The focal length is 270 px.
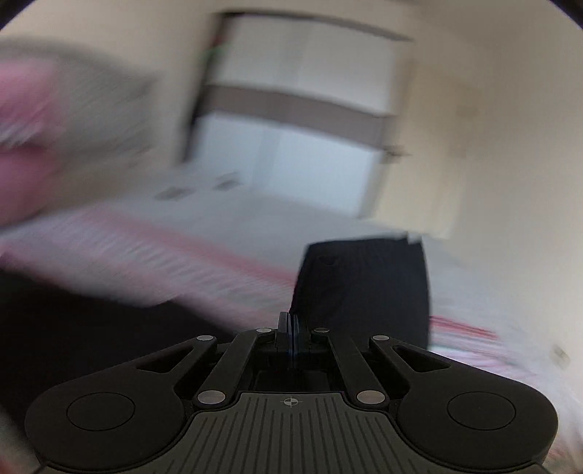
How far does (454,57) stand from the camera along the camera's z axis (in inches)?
59.89

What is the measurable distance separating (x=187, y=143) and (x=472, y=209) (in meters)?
2.417

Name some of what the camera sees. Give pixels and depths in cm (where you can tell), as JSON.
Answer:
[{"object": "pink pillow", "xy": [22, 146]}, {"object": "patterned blanket", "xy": [153, 252], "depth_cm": 51.1}, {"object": "black pants", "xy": [364, 288]}]

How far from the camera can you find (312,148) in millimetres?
1909

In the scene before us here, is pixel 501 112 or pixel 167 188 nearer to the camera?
pixel 167 188

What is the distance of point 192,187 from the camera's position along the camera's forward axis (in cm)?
111.0

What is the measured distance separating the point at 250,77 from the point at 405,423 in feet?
7.457

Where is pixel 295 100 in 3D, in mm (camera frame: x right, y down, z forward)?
(7, -1149, 1799)

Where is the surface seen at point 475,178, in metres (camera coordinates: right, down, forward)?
(1.480, -0.611, 1.789)

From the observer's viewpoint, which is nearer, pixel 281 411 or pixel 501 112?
pixel 281 411

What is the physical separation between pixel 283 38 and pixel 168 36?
89.0 centimetres

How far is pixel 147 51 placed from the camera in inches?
46.42

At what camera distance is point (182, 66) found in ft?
5.184

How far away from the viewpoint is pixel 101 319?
0.285 m

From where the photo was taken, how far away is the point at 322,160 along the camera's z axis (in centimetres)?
192.5

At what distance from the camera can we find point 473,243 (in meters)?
1.712

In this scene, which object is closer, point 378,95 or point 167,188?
point 167,188

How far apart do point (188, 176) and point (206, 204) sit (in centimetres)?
50.6
